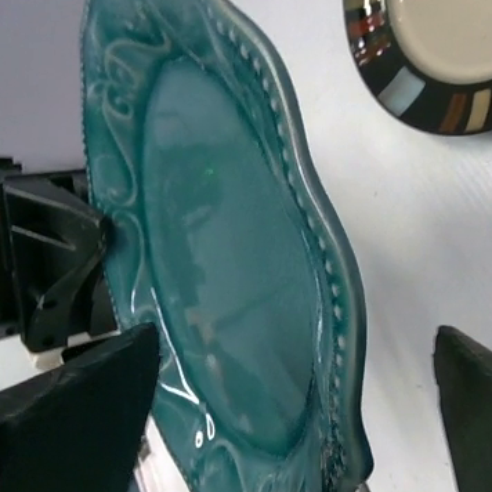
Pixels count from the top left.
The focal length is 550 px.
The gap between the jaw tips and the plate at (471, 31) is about 10.2 in.
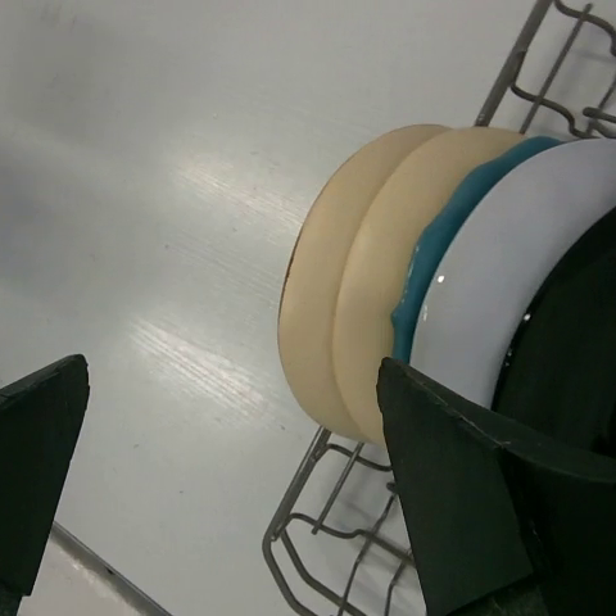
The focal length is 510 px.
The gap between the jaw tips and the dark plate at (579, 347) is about 6.5 in.
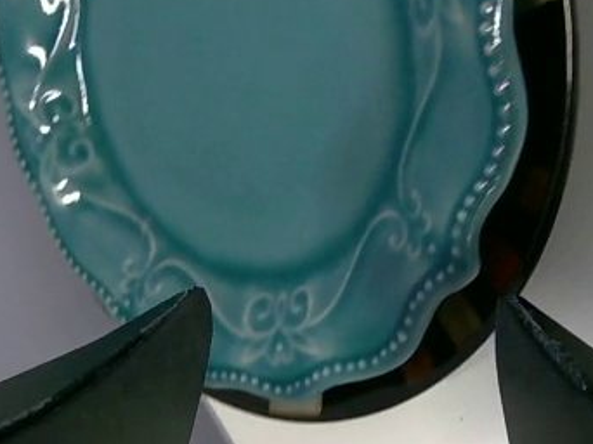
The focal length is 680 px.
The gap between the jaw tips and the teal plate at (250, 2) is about 4.0 in.
